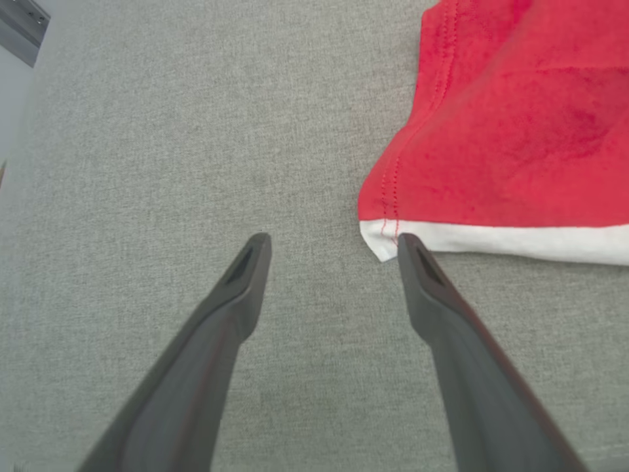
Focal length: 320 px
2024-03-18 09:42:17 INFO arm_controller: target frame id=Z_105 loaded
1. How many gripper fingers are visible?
Two gripper fingers are visible.
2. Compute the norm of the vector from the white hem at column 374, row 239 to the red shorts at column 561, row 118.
~9.2 cm
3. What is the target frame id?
The target frame id is Z_105.
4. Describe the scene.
A red piece of fabric with a white edge lies on a grey, textile-like surface at the upper right. Two dark gripper fingers reach in from the bottom, on either side of the fabric's near corner.
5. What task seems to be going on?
Grasping or folding a cloth item
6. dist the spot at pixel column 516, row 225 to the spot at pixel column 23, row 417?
~27.6 cm
